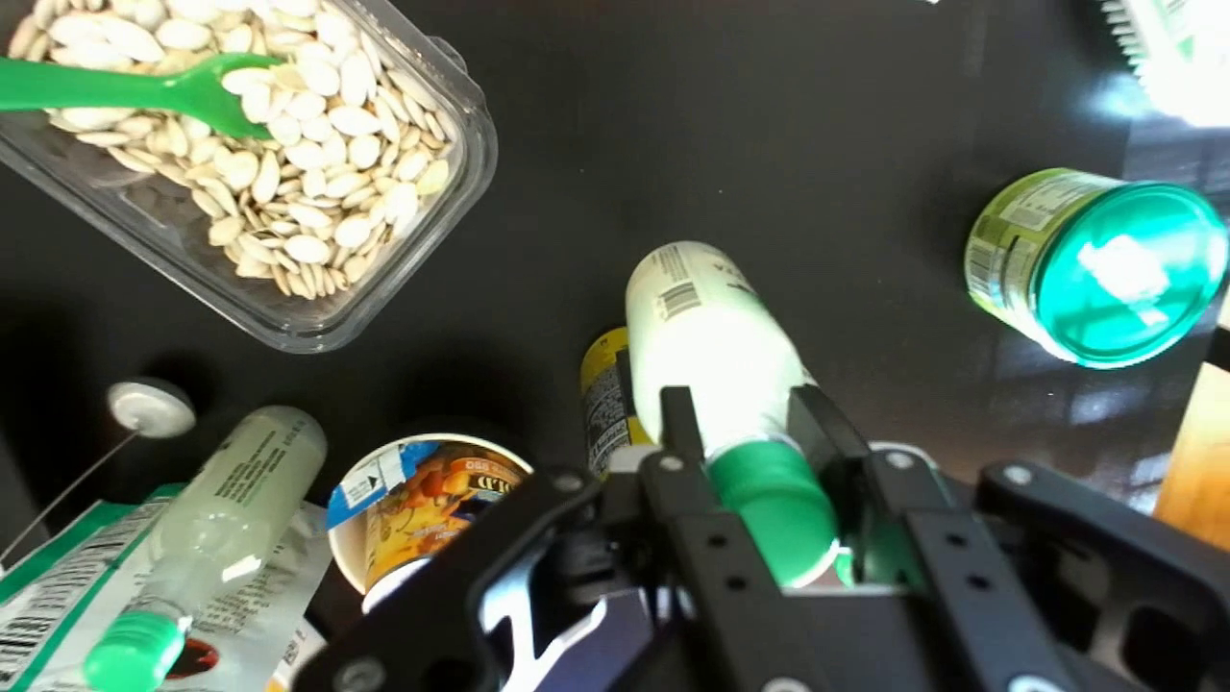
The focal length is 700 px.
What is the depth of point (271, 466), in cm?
33.9
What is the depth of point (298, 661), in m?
0.42
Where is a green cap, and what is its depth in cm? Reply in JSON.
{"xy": [762, 477], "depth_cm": 13.5}
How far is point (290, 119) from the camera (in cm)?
28.7
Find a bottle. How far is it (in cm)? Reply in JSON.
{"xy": [219, 527], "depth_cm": 30.1}
